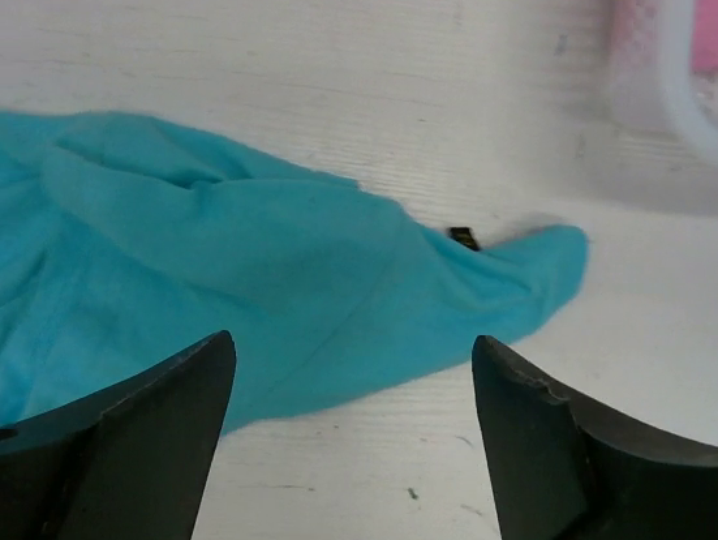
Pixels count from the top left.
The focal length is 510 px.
Pick the nearer of the table at [282, 48] and the point at [686, 65].
(A) the point at [686, 65]
(B) the table at [282, 48]
Answer:
A
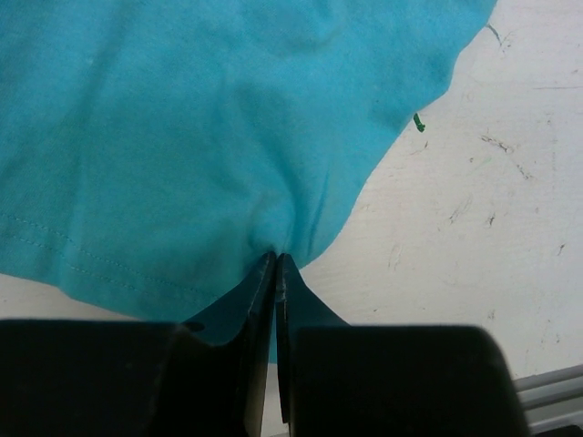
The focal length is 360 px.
Pick the nearer of the point at [424, 143] and the cloth at [182, 118].
(A) the cloth at [182, 118]
(B) the point at [424, 143]
Answer:
A
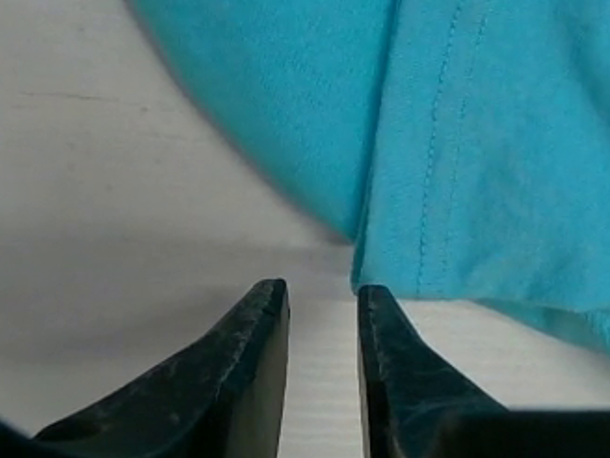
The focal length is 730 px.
Pick the nearer of the teal cloth at [603, 41] and the point at [248, 431].
(A) the point at [248, 431]
(B) the teal cloth at [603, 41]
Answer:
A
